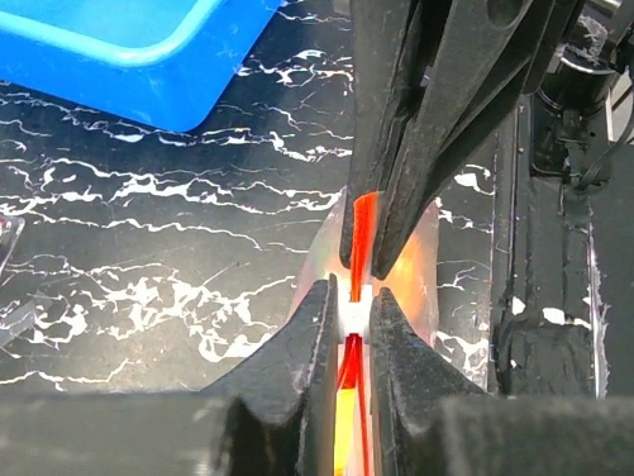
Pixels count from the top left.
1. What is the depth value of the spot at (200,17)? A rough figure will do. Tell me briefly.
In this image, the depth of the spot at (200,17) is roughly 414 millimeters.
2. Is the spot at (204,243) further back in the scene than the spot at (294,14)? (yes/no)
no
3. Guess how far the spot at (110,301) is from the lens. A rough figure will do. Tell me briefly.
The spot at (110,301) appears at a camera distance of 443 millimeters.
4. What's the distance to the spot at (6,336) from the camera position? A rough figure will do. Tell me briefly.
The spot at (6,336) lies at roughly 435 millimeters from the camera.
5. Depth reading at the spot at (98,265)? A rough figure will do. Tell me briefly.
The z-distance from the camera to the spot at (98,265) is 460 millimeters.
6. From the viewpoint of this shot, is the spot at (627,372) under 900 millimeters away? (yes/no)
yes
